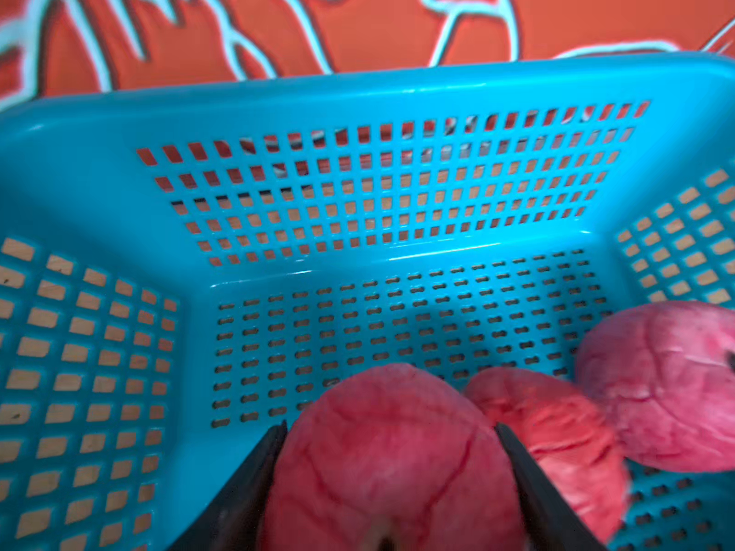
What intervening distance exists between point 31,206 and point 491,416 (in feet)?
0.647

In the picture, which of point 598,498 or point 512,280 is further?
point 512,280

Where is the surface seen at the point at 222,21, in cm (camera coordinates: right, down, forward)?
(-7.9, -13.1, 17.3)

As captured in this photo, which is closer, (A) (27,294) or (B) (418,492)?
(B) (418,492)

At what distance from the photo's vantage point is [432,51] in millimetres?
202

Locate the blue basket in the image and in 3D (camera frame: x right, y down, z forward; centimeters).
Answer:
[375,81], at (0.4, -7.9, 13.2)

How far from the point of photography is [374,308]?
200mm

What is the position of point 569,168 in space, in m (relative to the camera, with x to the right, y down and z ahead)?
(0.121, -0.060, 0.174)

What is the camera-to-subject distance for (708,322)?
0.123 m

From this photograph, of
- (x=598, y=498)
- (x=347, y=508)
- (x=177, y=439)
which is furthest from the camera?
(x=177, y=439)

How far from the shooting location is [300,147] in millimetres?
148

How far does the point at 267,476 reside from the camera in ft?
0.262

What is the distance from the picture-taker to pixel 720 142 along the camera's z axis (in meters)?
0.144

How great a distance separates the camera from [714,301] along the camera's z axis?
152mm

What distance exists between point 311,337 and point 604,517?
0.152m

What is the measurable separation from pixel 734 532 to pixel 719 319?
11.1cm

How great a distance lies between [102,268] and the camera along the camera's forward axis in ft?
0.499

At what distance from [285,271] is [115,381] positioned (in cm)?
9.6

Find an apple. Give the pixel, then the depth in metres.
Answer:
[388, 482], 0.065 metres
